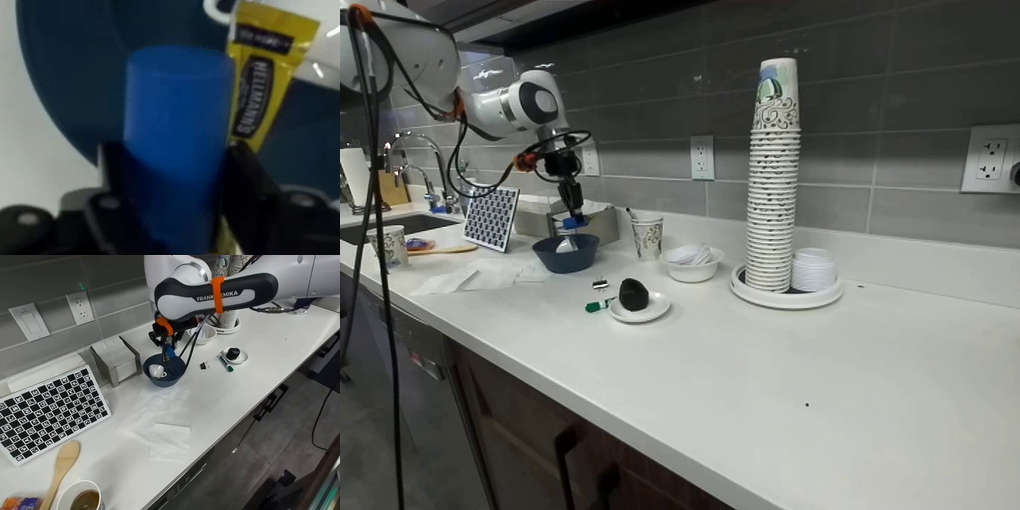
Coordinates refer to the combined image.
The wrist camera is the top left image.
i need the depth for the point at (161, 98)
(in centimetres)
Approx. 15.0 cm

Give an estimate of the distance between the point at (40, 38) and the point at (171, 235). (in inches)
Approx. 4.0 in

